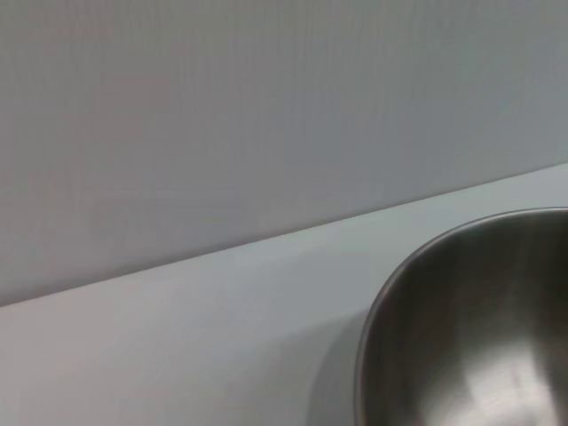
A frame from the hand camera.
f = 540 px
Camera-to-counter at 177,347 range in inches? A rough figure will do.
14 inches

Roughly how far is the bowl at 471,328 from the surface at 278,224 in the actual scene in inches? A rough figure will do.
6 inches

Taking 28 inches as the threshold, is the surface at 248,145 beyond it from the camera? (yes/no)
no

Which is nearer to the camera, would you say: the bowl at 471,328 or the surface at 484,204?
the bowl at 471,328

Can you tell me whether the surface at 183,225 or the surface at 172,37 is closer to the camera?
the surface at 172,37

Find the distance between the surface at 285,203 and the camera. Report lengths in inches. A rough figure will do.
16 inches

